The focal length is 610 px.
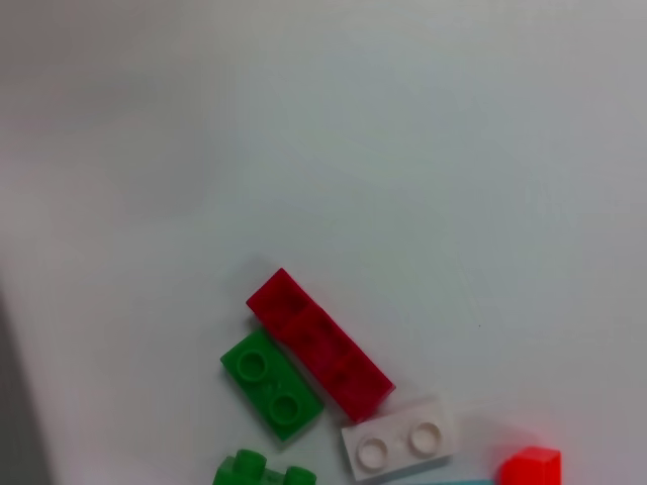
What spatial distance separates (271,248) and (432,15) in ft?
0.286

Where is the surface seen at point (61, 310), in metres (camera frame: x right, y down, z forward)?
(-0.078, 0.020, 0.191)

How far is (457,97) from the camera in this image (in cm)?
18.9

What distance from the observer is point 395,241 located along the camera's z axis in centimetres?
18.7

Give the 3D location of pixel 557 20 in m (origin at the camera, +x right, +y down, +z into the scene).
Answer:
(0.073, -0.069, 0.190)

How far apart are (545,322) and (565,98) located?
0.223ft

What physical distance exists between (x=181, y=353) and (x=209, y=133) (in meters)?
0.068

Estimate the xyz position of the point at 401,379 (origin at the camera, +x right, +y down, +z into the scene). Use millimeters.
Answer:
(25, 40, 185)

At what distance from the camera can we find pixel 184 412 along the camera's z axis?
187 millimetres

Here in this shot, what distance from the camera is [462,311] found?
0.607 feet

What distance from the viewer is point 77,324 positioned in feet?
0.624

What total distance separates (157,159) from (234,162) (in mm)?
24

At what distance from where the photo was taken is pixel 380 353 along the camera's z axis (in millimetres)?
185

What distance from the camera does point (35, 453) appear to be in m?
0.174

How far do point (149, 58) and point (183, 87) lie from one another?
0.014m

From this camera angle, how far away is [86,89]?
0.638ft

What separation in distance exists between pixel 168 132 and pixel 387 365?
0.323 feet

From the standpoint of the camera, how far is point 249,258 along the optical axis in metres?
0.189
